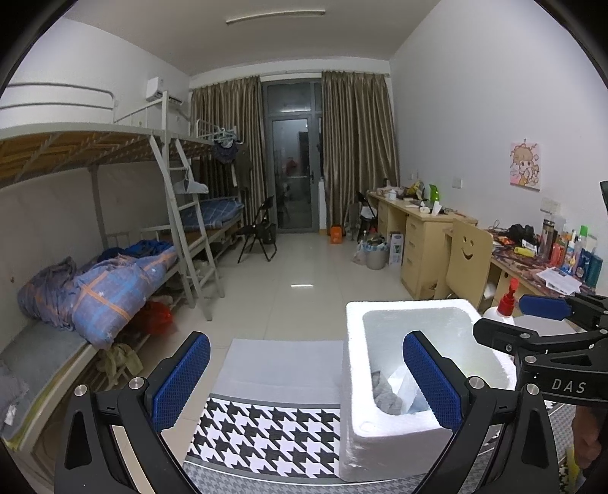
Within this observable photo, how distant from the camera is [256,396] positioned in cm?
32.7

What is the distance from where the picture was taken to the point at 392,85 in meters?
2.80

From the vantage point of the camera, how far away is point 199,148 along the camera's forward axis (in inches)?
91.16

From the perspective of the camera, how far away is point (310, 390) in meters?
0.34

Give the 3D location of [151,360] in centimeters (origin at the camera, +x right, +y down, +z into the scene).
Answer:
(-105.4, 65.7, 124.7)

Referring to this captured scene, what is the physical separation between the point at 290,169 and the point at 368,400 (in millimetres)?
3817

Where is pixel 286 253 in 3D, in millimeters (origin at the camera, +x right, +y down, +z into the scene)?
(-254, -142, 3055)

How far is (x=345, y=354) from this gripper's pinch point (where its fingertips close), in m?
0.15

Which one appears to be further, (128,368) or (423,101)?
(423,101)

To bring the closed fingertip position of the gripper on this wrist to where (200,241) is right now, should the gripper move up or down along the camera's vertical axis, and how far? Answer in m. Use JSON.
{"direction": "up", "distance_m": 0.226}

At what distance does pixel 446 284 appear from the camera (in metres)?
1.31

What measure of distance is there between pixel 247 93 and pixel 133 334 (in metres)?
3.60

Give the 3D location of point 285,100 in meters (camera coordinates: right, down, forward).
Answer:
(-0.330, -2.671, 3.137)

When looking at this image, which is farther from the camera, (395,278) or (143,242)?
(395,278)

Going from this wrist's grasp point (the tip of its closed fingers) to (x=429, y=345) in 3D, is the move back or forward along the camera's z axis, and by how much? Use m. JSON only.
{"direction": "back", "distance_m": 0.040}

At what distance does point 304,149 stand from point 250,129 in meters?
0.93

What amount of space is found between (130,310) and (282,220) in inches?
126.52

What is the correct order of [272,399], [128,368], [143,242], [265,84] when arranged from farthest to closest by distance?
1. [265,84]
2. [143,242]
3. [128,368]
4. [272,399]

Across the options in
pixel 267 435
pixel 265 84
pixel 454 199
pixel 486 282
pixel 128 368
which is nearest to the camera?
pixel 267 435

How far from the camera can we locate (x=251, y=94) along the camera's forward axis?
114.57 inches

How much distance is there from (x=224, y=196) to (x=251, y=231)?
1.10 metres

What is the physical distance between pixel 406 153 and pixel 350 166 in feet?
2.93

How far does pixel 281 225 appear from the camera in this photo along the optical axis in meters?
3.94

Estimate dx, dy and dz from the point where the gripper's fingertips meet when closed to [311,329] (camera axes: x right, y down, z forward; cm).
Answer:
(4.1, 43.2, 150.7)

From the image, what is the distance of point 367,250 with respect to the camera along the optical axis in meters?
2.47

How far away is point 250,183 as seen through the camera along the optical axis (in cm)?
344.6

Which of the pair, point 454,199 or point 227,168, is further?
point 227,168
